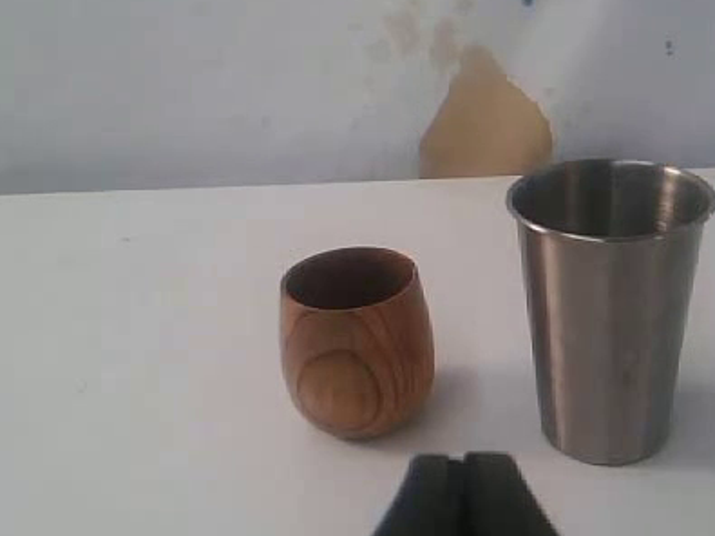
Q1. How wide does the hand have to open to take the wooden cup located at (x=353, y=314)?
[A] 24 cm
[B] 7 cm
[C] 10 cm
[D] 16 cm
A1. [B]

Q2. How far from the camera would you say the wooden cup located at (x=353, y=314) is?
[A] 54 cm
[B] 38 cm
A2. [B]

